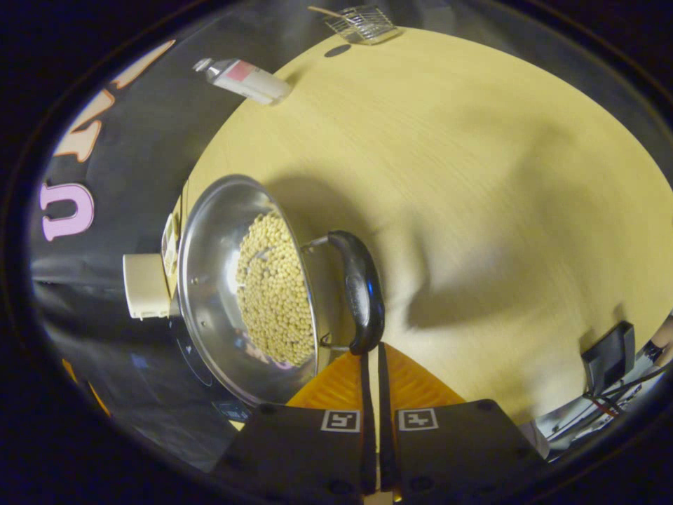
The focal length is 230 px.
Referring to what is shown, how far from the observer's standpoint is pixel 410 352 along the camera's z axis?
171mm

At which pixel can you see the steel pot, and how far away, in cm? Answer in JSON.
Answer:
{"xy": [213, 280], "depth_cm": 29.2}

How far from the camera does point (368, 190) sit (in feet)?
0.658

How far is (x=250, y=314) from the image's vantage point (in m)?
0.281

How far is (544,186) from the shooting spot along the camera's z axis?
4.40 inches

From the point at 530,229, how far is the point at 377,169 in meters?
0.147

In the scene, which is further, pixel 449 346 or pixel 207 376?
pixel 207 376

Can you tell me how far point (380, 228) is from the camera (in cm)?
19.3

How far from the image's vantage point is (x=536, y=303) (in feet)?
0.377

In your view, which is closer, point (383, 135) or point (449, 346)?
point (449, 346)

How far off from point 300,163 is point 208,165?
331 millimetres

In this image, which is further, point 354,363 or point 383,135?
point 383,135

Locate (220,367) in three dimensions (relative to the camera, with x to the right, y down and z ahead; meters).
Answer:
(-0.168, 0.176, 0.244)

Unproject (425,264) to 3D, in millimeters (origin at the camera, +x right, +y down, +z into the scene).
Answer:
(70, 10, 169)

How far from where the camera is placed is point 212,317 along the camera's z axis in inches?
11.16

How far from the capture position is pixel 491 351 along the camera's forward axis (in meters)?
0.131

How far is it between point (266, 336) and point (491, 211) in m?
0.290

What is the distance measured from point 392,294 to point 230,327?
0.246m
